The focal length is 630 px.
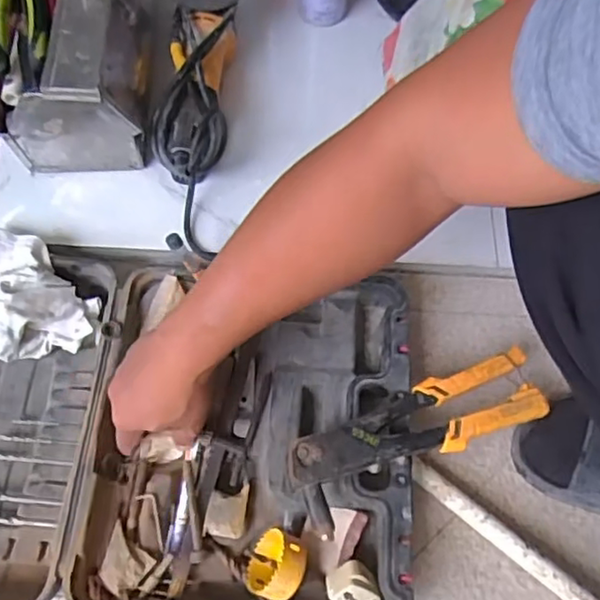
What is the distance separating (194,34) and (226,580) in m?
0.62

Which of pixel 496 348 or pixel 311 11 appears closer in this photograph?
pixel 496 348

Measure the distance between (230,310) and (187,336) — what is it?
0.05m

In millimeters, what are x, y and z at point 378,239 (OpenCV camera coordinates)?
(47, -37, 381)

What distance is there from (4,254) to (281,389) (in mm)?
331

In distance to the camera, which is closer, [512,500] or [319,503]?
[319,503]

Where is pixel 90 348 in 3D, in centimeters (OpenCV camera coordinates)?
(-22.0, 5.1, 66.0)

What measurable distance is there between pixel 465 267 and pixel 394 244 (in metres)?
0.36

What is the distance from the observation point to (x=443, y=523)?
59.9 cm

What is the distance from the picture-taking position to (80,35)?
26.92 inches

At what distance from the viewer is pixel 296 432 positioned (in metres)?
0.61

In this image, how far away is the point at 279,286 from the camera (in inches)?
16.25

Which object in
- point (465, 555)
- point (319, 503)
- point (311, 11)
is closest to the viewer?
point (319, 503)

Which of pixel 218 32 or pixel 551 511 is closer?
pixel 551 511

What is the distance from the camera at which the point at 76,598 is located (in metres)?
0.52

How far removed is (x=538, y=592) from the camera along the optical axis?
0.58 metres

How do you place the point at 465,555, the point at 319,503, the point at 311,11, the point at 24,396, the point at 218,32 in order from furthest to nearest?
1. the point at 311,11
2. the point at 218,32
3. the point at 24,396
4. the point at 465,555
5. the point at 319,503

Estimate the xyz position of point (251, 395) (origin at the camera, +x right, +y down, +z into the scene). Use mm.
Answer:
(-50, 97, 644)

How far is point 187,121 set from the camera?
2.389 ft

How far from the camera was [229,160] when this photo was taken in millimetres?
760

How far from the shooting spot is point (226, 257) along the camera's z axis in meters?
0.45

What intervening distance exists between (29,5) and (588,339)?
0.69 m

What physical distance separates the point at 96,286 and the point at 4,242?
0.357 ft
